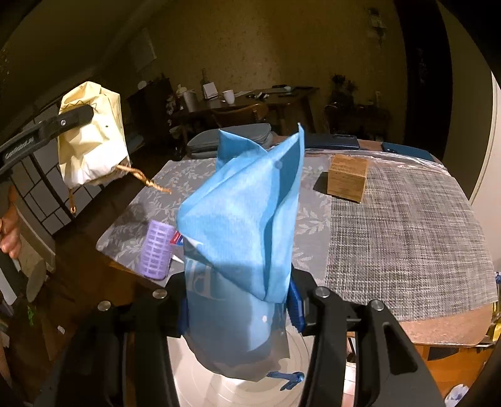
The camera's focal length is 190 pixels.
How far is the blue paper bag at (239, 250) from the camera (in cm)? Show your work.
Physical size ≈ 4.8 cm
Opposite edges: (183, 246), (292, 254)
Size in pixels = sqrt((292 - 183)^2 + (254 - 246)^2) = 109 px
Depth = focal length * physical size / size in pixels = 190 * 4.8 / 109 = 8.4 cm
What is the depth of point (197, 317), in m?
0.076
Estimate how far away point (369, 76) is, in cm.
103.7
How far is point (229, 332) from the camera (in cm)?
7.3
